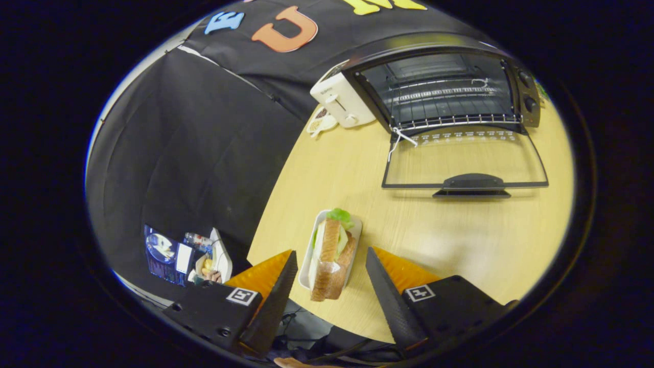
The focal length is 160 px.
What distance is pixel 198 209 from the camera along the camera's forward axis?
68.6 cm

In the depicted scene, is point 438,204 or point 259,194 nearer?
point 438,204

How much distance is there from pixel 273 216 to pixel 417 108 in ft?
1.49

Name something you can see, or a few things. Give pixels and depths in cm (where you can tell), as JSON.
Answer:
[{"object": "black toaster oven", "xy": [445, 86]}, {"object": "bottle", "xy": [200, 242], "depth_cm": 60.0}, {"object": "black handle", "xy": [472, 182]}, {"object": "small white rectangular plate", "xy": [354, 228]}, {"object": "white pop-up toaster", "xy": [342, 101], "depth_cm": 30.3}]

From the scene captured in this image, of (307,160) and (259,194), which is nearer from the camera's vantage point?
(307,160)

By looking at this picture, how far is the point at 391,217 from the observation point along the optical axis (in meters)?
0.23

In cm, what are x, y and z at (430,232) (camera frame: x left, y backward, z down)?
(-13.0, -18.0, 6.9)

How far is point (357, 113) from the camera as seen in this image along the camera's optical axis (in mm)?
325

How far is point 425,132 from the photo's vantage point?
25.4 centimetres

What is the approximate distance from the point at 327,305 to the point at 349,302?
0.141 ft

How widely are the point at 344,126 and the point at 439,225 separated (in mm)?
335

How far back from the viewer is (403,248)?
0.19m

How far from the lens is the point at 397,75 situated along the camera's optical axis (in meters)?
0.30

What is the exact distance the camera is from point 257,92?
26.84 inches

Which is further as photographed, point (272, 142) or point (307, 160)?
point (272, 142)

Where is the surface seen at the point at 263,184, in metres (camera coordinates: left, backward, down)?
(0.392, -0.890, -0.017)

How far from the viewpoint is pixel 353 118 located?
0.34 meters

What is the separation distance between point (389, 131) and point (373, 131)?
0.06m
